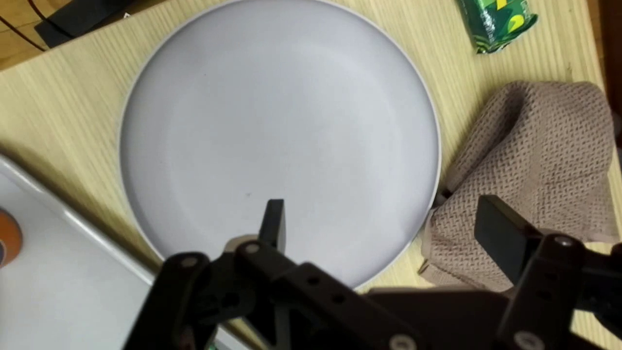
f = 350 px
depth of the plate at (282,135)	12in
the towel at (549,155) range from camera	11in
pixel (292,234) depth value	13in
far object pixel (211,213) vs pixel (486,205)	pixel (211,213)
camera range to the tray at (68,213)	11in
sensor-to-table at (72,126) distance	11in
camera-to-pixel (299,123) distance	12in
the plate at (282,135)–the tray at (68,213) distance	7in
